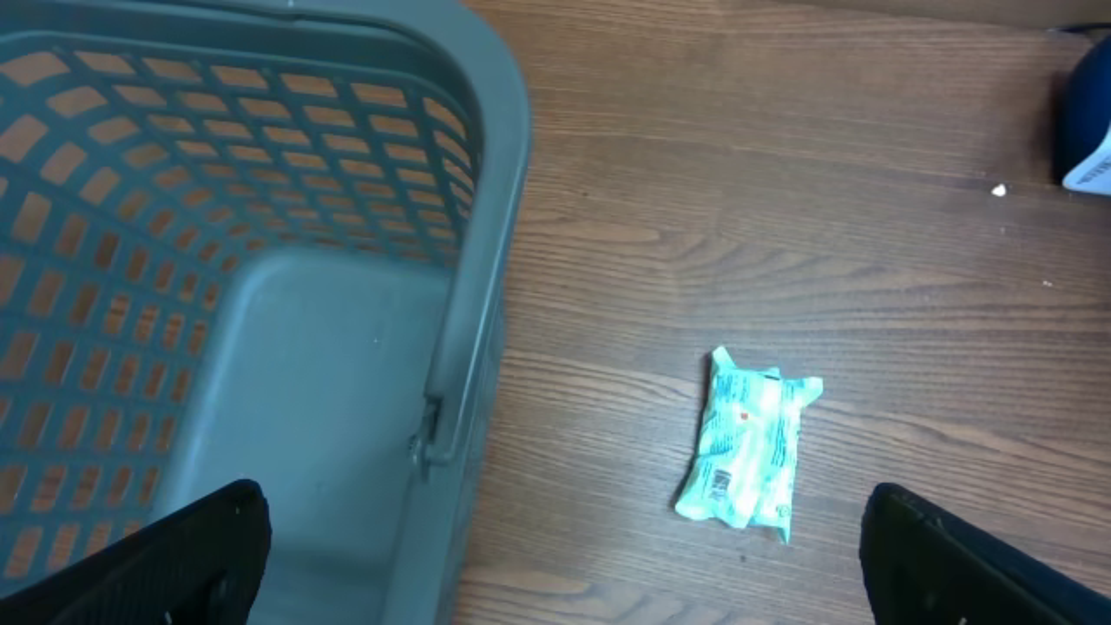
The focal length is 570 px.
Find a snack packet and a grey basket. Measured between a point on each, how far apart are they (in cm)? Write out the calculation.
Snack packet: at (738, 488), depth: about 40.1 cm
Grey basket: at (264, 150), depth: about 32.1 cm
Offset across the image: about 36.8 cm
Depth offset = 40.1 - 32.1 = 8.0 cm
Straight-line distance = sqrt(offset across the image^2 + depth offset^2) = sqrt(36.8^2 + 8.0^2) = 37.7 cm
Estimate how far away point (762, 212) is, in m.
0.481
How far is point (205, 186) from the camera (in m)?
0.373
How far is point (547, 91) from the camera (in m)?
0.525
